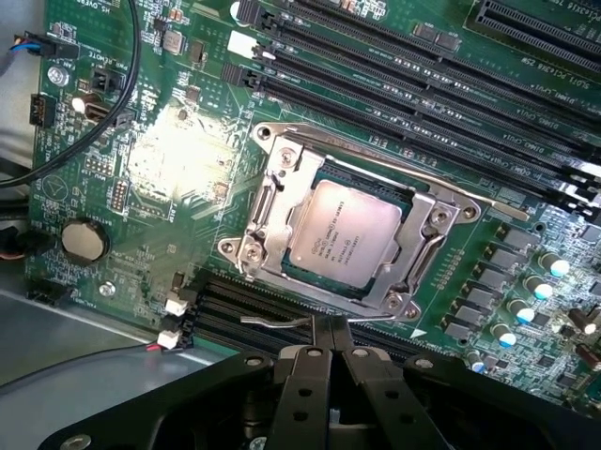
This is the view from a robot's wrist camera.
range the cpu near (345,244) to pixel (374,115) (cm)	5
